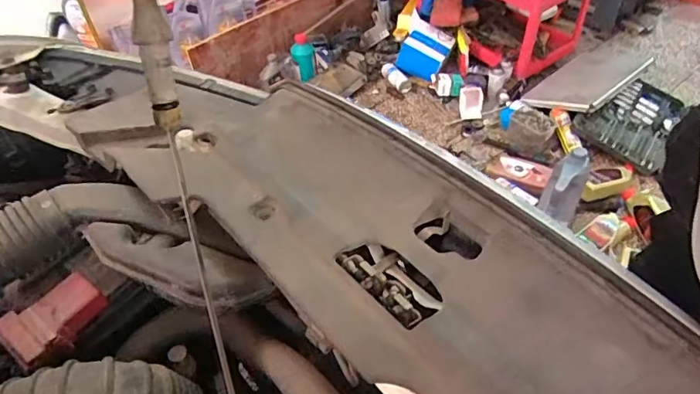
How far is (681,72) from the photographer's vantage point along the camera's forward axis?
7.090 feet

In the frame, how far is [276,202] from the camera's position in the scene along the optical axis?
63.5cm

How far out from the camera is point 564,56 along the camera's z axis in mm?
2306

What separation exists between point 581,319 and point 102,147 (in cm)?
67.1

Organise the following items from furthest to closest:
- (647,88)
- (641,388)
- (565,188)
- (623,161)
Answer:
1. (647,88)
2. (623,161)
3. (565,188)
4. (641,388)

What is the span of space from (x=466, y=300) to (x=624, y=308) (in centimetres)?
15.2

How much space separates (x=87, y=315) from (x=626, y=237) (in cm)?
154.3

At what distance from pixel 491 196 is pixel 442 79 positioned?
1.666 metres

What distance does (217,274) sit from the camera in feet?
1.976

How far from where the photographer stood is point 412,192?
62.6 centimetres

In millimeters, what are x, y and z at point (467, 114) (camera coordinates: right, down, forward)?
(470, -331, 2065)

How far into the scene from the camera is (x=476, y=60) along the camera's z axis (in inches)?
89.67

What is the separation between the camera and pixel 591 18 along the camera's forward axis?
2360 mm

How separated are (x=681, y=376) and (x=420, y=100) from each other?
179.4 centimetres

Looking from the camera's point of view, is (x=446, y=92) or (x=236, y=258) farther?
(x=446, y=92)

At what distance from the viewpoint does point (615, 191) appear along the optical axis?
173.8cm

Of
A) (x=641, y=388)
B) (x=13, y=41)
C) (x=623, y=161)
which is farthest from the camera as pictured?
(x=623, y=161)

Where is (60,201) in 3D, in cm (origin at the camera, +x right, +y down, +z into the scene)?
(-36.1, 0.5, 64.2)

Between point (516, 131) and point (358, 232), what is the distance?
1.520 m

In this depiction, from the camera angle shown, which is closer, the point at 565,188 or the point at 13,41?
the point at 13,41

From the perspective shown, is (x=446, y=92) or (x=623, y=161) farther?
(x=446, y=92)

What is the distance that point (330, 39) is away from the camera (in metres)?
2.261

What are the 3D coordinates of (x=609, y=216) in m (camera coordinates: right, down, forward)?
(0.816, 0.062, 1.619)
